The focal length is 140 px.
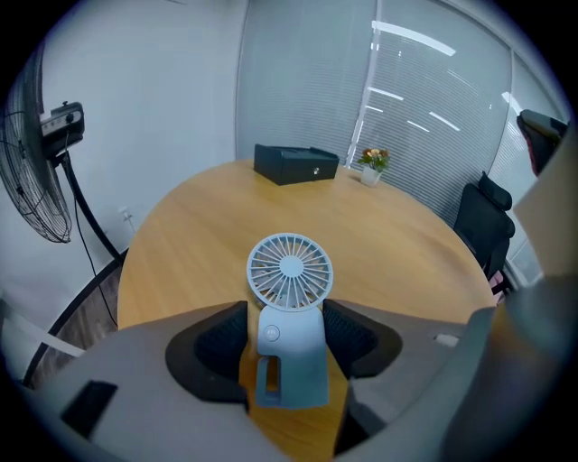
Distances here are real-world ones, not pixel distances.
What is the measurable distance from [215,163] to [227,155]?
15.3 cm

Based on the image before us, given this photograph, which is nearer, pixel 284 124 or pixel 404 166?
pixel 404 166

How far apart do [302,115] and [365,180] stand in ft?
2.712

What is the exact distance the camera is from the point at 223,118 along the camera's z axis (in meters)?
1.038

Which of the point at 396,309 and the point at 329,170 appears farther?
the point at 329,170

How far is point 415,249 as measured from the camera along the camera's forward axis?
0.221 meters

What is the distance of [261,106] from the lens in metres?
0.932

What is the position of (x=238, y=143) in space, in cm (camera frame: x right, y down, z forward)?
(-51.4, -90.2, 120.8)

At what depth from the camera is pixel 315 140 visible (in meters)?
0.944

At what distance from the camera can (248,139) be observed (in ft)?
3.767

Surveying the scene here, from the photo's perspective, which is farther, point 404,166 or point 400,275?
point 404,166

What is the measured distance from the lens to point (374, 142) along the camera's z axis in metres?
0.780

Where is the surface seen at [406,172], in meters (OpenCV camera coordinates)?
(0.863, -0.429, 0.774)

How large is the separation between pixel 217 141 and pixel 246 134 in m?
0.296

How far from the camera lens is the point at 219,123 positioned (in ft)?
3.402

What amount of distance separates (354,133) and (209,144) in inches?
49.64

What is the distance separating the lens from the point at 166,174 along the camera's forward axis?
2.834 ft

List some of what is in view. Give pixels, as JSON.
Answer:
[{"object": "small pale-blue hand fan", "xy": [291, 272]}]
